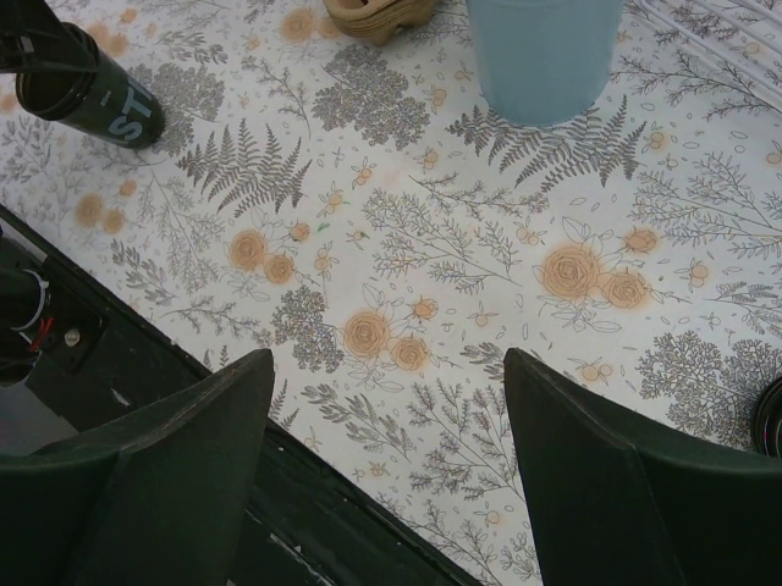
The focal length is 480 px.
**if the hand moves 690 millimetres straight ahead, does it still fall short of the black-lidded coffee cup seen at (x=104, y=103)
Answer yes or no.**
No.

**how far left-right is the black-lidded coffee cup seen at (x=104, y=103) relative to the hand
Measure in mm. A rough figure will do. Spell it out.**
Left by two hundred sixty-two millimetres.

